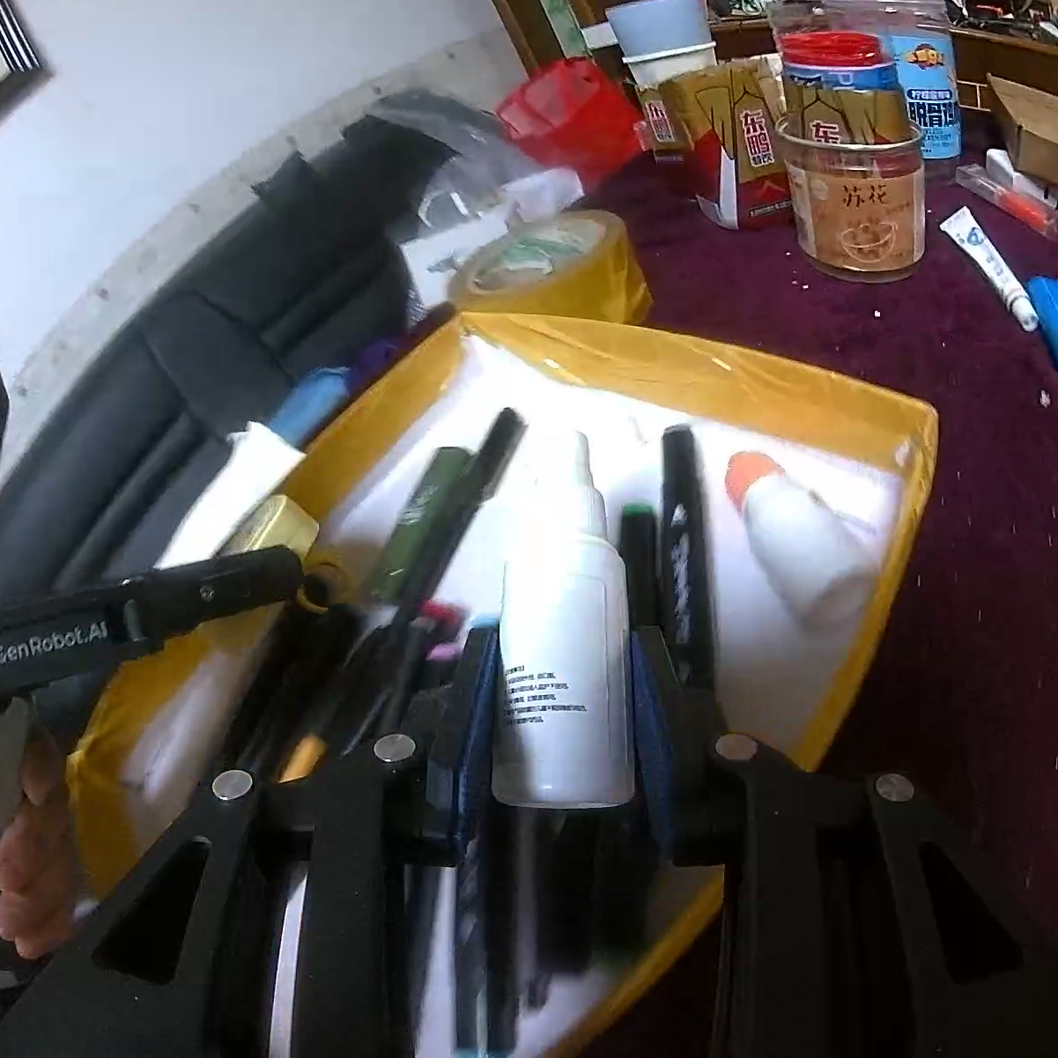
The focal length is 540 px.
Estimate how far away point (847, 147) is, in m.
0.191
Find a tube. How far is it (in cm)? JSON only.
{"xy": [988, 264], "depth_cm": 20.7}
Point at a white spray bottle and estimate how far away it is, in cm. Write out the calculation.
Pixel: (564, 617)
Endpoints: (499, 620), (629, 620)
Apparent span = 629 - 499 = 130 px
Actual span ≈ 2.8 cm
Distance from the camera = focal length * actual span / apparent span = 540 * 2.8 / 130 = 11.6 cm
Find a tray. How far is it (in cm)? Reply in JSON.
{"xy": [895, 548], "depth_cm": 11.5}
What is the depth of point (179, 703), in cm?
20.4
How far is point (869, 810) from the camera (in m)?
0.062
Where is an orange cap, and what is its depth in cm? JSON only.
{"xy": [752, 472], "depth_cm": 16.9}
